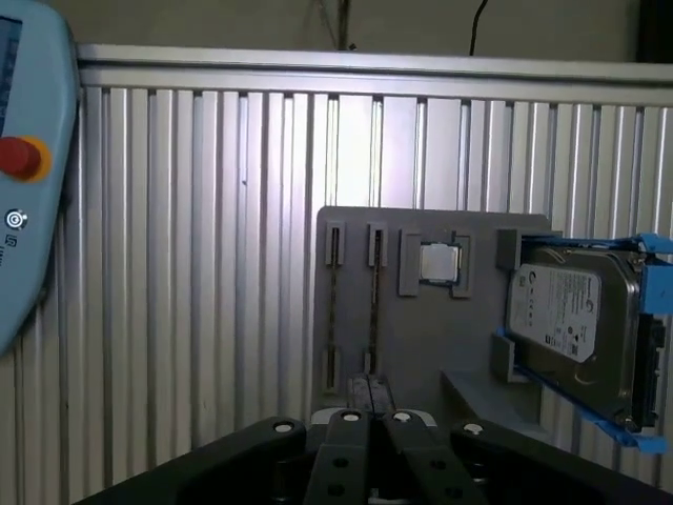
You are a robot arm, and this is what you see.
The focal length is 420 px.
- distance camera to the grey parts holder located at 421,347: 37.1 cm.
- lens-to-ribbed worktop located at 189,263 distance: 37.0 cm.
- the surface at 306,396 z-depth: 38.1 cm.
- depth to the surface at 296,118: 36.5 cm.
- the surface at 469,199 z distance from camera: 37.2 cm.
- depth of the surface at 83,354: 37.5 cm.
